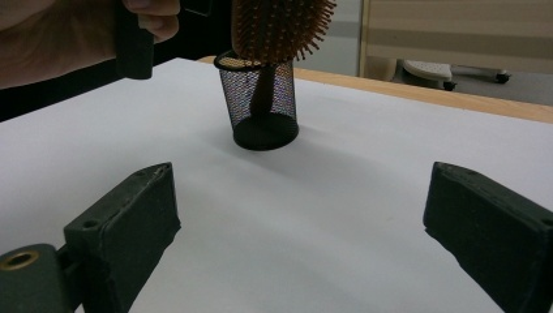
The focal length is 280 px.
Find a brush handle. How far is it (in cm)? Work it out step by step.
Location: (133, 38)
Endpoints: (115, 39), (153, 39)
Size in pixels = 153 − 115 = 38 px
Real size ≈ 2.8 cm
Depth = focal length × real size / size in pixels = 280 × 2.8 / 38 = 20.6 cm
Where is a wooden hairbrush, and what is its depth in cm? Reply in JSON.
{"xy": [279, 26], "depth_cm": 20.9}
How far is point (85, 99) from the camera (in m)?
0.522
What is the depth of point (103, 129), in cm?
41.3
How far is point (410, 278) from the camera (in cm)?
19.0
